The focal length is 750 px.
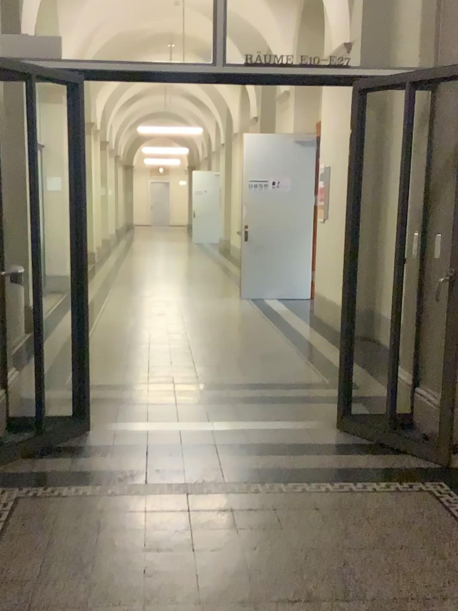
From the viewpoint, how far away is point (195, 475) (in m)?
3.88

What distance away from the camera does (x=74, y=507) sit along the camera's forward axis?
11.3 ft

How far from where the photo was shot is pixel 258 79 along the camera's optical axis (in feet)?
14.6

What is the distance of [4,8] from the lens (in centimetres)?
450

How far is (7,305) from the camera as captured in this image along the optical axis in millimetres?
4658

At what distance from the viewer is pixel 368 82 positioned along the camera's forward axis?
4.39 metres

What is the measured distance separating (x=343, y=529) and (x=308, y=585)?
538 millimetres

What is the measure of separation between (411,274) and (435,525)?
75.0 inches

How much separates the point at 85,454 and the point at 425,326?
222 cm

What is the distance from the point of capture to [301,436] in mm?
4518

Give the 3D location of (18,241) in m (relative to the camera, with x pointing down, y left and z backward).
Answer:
(-0.41, 1.35, -4.79)

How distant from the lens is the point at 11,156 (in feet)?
15.2

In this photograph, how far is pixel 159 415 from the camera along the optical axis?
15.9 feet

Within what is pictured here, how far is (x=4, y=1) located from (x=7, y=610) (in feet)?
11.5

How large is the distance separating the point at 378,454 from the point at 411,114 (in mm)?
2146

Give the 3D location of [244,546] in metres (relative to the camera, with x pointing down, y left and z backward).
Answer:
(0.99, -0.06, -3.09)

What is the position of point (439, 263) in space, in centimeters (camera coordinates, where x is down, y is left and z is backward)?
(-26, -128, -464)
